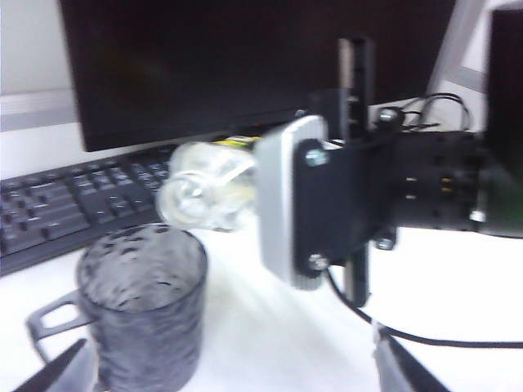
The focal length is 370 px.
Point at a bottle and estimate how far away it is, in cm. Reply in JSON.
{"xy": [205, 197], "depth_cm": 20.3}
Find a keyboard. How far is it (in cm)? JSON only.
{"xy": [74, 205], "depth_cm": 37.5}
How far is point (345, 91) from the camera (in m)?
0.208
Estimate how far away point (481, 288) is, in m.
0.380
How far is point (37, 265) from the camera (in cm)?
33.5
